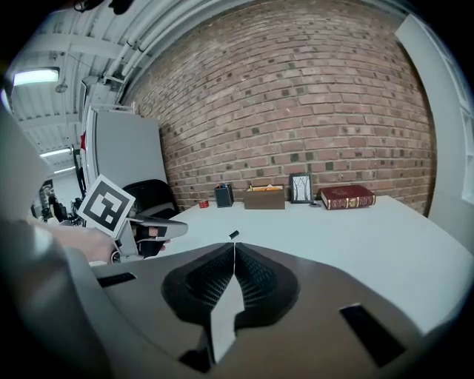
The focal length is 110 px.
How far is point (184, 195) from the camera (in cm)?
91.6
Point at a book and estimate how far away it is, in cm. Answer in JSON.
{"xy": [335, 200], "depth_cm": 36.5}
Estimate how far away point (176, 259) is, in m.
0.067
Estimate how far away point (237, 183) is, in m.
0.695
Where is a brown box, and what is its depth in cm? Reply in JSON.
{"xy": [254, 199], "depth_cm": 53.9}
